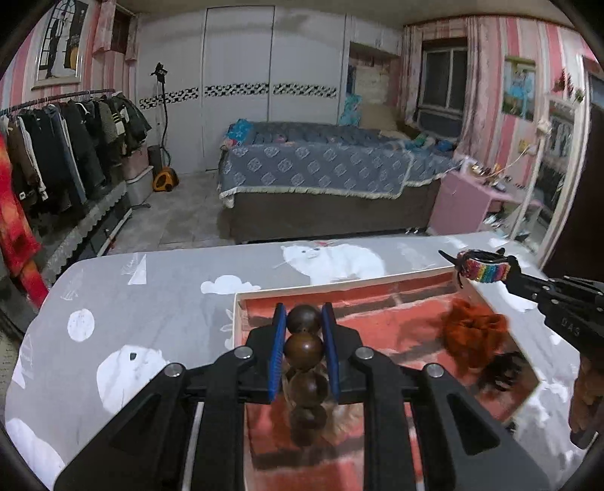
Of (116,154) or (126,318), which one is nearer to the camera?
(126,318)

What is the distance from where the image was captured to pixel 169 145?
266.4cm

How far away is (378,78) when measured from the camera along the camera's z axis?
2.802m

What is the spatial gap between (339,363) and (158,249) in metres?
1.881

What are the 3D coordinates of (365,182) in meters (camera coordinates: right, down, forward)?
(0.425, -0.445, 1.496)

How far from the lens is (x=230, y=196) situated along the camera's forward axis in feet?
4.300

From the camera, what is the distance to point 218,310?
271 millimetres

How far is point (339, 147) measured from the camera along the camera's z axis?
134.7 centimetres

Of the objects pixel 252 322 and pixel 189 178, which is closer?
pixel 252 322

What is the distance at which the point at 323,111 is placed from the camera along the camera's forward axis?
9.680 feet

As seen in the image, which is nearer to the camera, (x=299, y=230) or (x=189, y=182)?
(x=299, y=230)

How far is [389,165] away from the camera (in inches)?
57.65

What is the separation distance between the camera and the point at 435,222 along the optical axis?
1787 mm

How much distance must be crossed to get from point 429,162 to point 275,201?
121.6cm

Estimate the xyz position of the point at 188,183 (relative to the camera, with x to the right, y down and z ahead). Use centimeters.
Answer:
(-148.1, -83.3, 268.4)

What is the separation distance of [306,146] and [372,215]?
2.352ft

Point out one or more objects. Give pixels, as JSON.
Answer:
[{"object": "wooden bead bracelet", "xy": [304, 349]}]

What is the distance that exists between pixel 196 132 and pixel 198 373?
11.205ft
